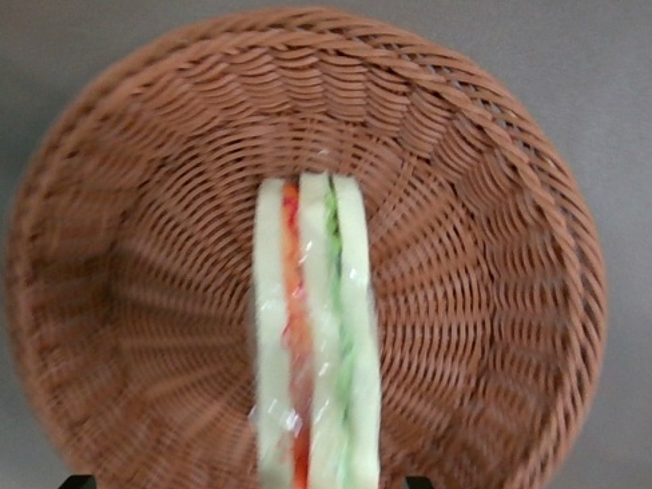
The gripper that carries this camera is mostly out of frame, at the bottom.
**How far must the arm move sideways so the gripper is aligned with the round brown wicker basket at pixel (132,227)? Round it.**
Around 8 cm left.

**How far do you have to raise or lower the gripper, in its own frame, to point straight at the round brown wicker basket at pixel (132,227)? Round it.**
Looks like 8 cm up.

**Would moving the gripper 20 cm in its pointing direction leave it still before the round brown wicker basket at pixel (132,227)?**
no

